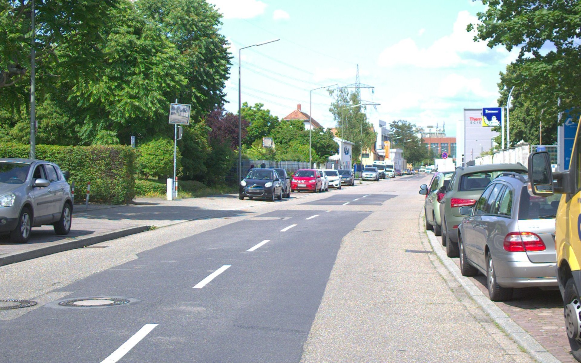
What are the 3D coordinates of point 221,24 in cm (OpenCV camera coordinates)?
(-367, -832, 5649)

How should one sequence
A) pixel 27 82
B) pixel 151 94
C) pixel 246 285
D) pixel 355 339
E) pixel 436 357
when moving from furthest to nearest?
pixel 151 94, pixel 27 82, pixel 246 285, pixel 355 339, pixel 436 357

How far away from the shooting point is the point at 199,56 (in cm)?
5488

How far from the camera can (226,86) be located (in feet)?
182

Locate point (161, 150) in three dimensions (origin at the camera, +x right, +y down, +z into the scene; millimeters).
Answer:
(-5857, -1262, 47603)

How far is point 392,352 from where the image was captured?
8.94 meters

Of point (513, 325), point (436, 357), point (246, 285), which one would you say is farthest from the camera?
point (246, 285)

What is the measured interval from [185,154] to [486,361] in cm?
3972

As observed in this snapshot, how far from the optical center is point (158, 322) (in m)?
10.4

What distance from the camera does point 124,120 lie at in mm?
47651

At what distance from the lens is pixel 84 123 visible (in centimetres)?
4932

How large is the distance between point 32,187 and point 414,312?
9.99 m

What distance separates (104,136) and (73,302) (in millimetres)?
37285

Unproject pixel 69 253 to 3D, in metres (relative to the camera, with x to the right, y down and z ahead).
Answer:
(-4.09, 1.40, 19.33)

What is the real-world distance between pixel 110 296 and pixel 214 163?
144ft

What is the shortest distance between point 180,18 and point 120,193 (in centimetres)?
1768

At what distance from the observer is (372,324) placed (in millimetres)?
10576

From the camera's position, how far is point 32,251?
17833 millimetres

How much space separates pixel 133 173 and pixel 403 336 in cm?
2996

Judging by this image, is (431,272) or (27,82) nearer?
(431,272)

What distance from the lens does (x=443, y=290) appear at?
1372cm

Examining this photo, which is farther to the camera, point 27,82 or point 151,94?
point 151,94

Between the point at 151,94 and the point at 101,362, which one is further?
the point at 151,94
